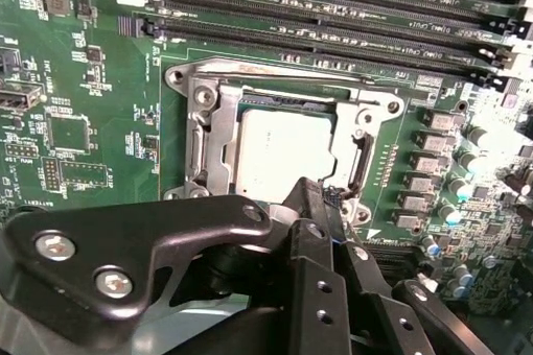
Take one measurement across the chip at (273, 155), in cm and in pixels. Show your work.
True size ≈ 4.2 cm
Endpoints: (240, 153), (333, 161)
Size in pixels = sqrt((333 - 240)^2 + (161 - 153)^2) = 93 px
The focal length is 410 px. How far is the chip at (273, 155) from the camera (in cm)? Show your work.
Depth = focal length * true size / size in pixels = 410 * 4.2 / 93 = 18.5 cm
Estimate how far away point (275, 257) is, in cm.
11.3
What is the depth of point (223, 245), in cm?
10.6
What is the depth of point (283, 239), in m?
0.12
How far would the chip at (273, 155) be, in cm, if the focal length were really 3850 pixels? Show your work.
Depth = focal length * true size / size in pixels = 3850 * 4.2 / 93 = 173.9 cm
